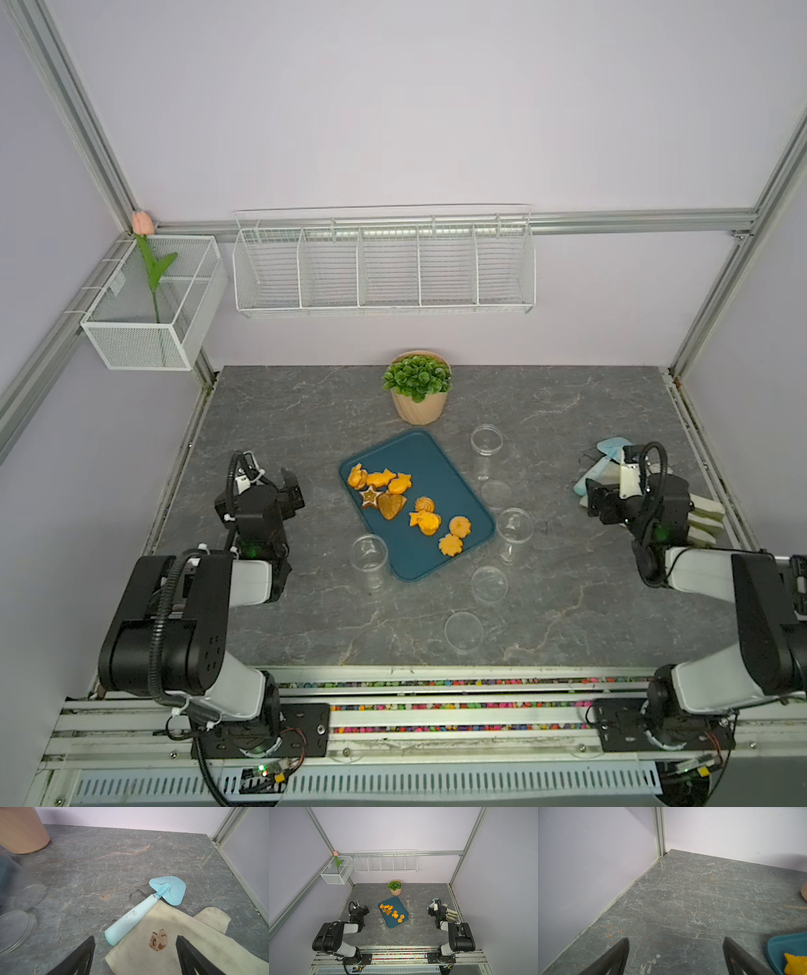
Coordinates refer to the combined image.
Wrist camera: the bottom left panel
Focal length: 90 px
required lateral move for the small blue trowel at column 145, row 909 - right
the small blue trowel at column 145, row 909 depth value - 6 in
